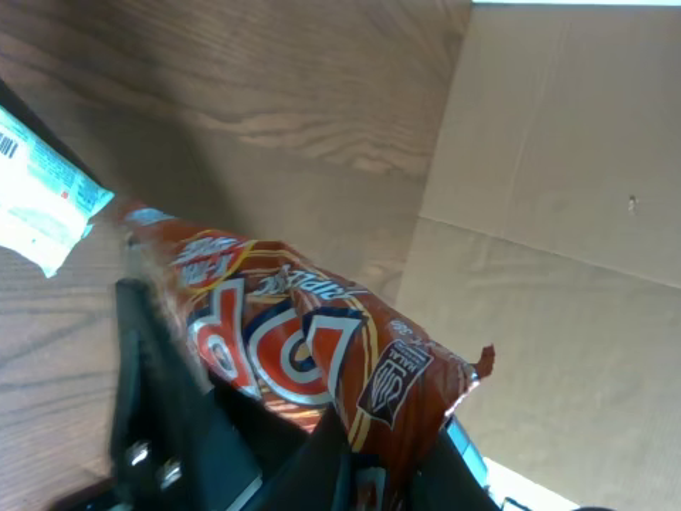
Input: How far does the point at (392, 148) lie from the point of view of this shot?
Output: 75.5 cm
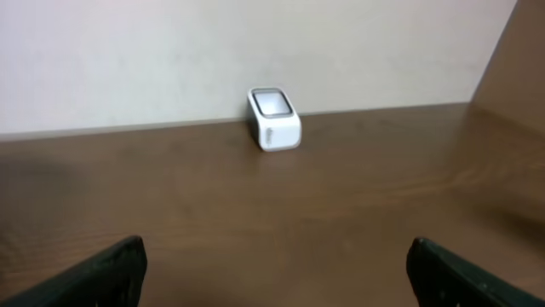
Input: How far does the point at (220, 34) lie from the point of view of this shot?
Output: 55.9 cm
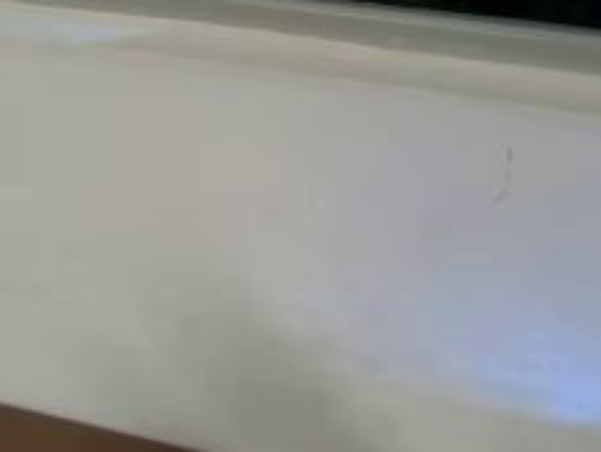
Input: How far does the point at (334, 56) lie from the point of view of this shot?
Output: 51.9 cm
